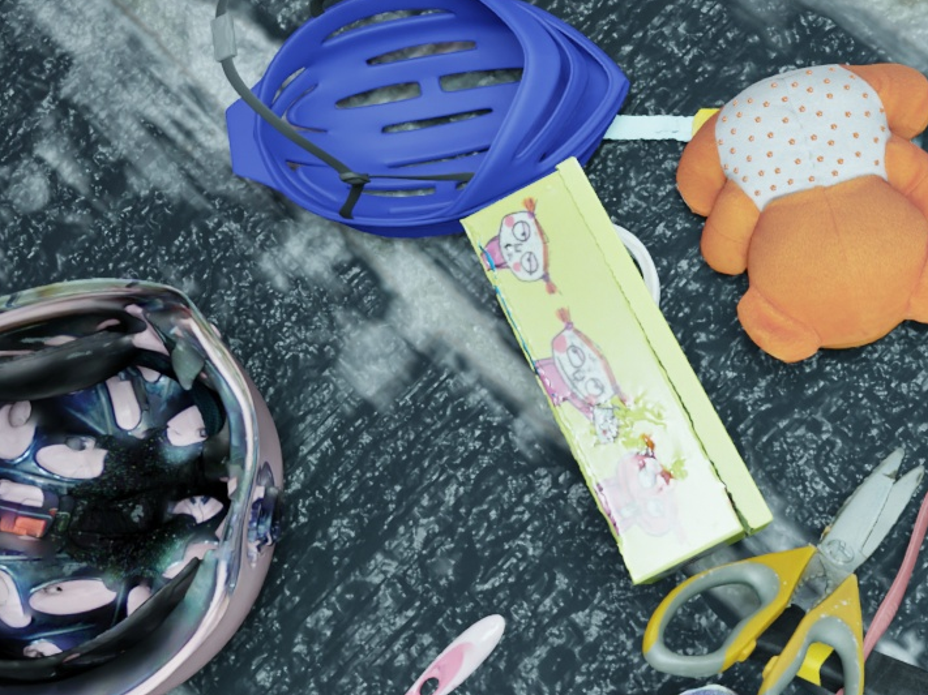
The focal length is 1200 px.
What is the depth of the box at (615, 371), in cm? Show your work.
Edge pixels: (521, 188), (704, 554)
True span ~ 22.8 cm
Apparent span = sqrt((704 - 521)**2 + (554 - 188)**2) = 409 px
Distance = focal length * true span / apparent span = 1200 * 22.8 / 409 = 66.9 cm
